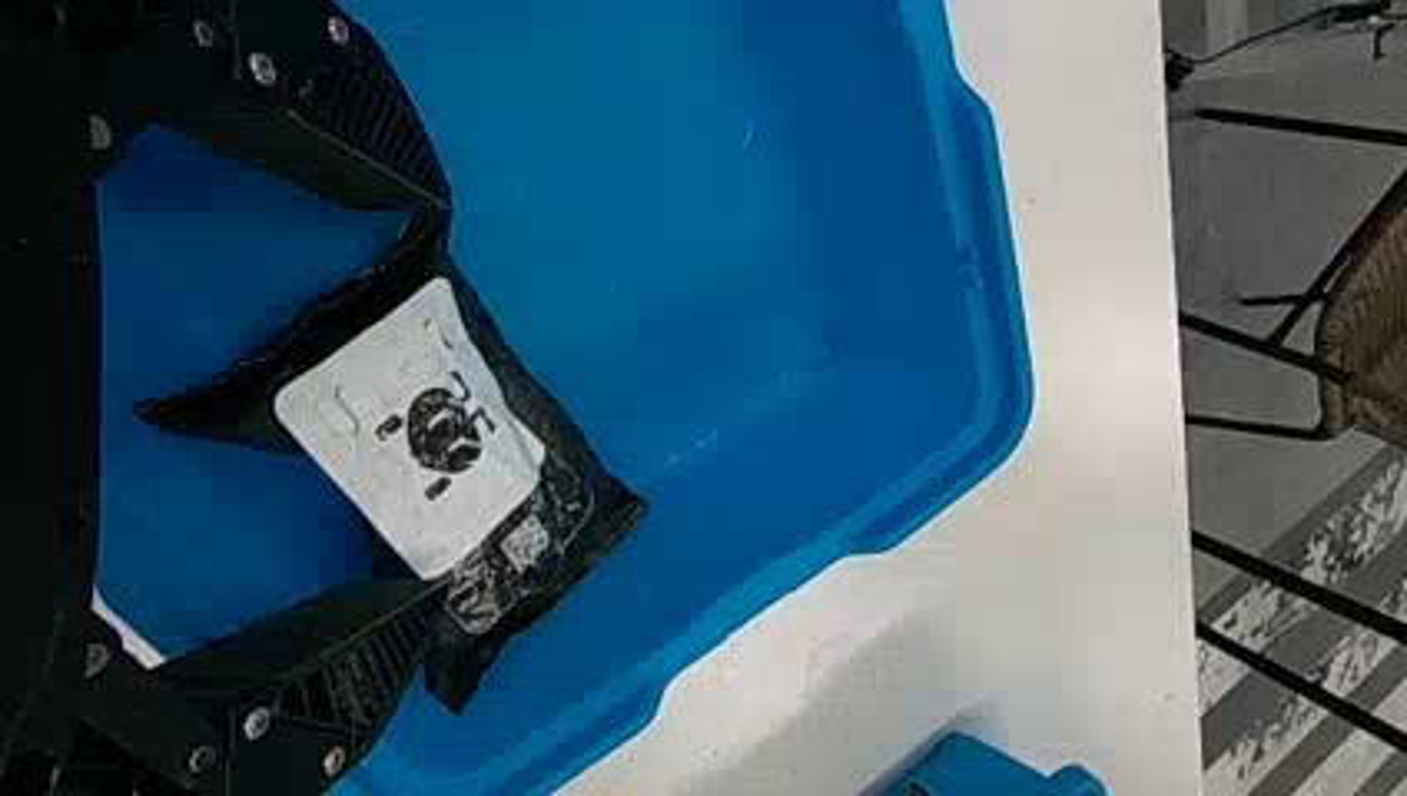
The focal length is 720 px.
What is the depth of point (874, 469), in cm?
24.6
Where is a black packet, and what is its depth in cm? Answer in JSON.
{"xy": [582, 505], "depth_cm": 22.7}
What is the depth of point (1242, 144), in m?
1.598
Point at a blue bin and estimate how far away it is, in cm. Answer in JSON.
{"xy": [721, 157], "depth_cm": 24.9}
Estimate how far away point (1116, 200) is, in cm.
35.2
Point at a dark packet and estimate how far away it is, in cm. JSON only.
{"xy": [389, 389], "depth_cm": 17.5}
